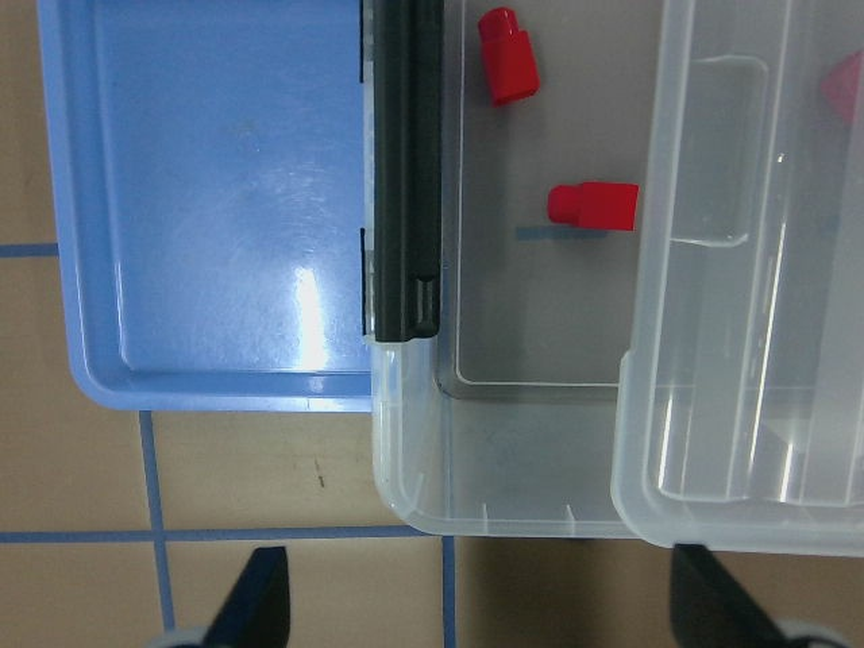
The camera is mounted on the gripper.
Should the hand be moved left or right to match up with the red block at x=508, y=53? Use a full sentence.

In this image, the red block at x=508, y=53 sits on the gripper's right.

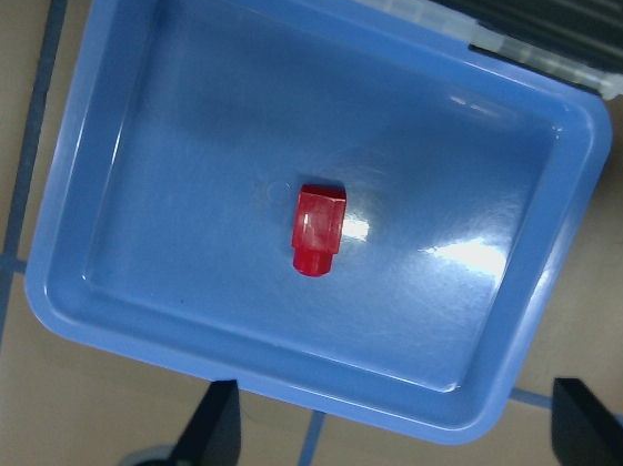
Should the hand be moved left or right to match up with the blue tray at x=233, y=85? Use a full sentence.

In this image, the blue tray at x=233, y=85 sits on the gripper's left.

